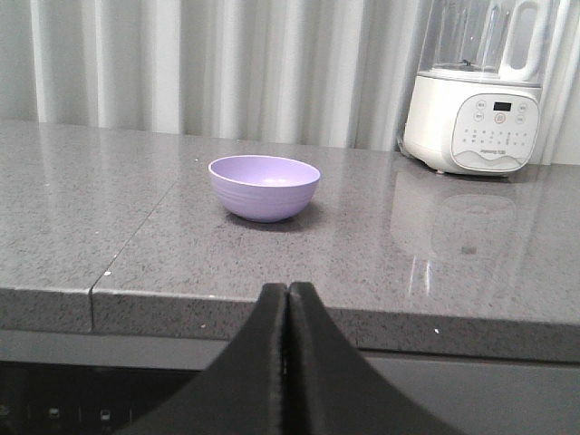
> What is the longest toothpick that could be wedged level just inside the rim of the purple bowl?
13 centimeters.
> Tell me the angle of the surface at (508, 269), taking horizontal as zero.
0 deg.
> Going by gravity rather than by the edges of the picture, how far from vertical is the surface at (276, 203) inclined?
23 deg.
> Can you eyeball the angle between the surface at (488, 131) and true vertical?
1 deg.
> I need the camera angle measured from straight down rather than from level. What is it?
69 deg.
